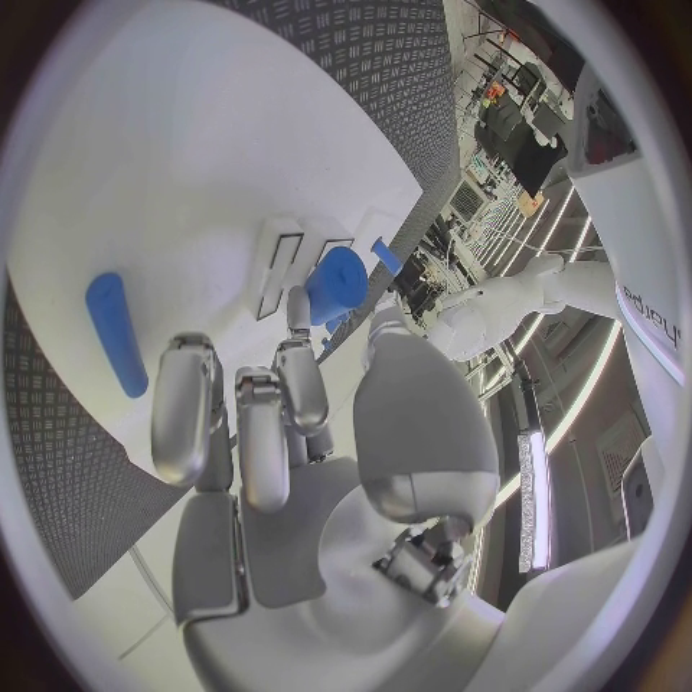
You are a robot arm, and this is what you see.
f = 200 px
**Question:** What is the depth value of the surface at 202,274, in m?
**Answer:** Roughly 0.078m

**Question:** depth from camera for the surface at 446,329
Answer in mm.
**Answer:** Roughly 317mm

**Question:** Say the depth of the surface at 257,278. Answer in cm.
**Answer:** Roughly 10.7cm

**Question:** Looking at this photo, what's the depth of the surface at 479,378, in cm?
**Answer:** Roughly 235.2cm

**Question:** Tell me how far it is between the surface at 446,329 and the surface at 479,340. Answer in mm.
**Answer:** Roughly 69mm

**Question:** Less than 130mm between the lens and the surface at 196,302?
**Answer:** Yep

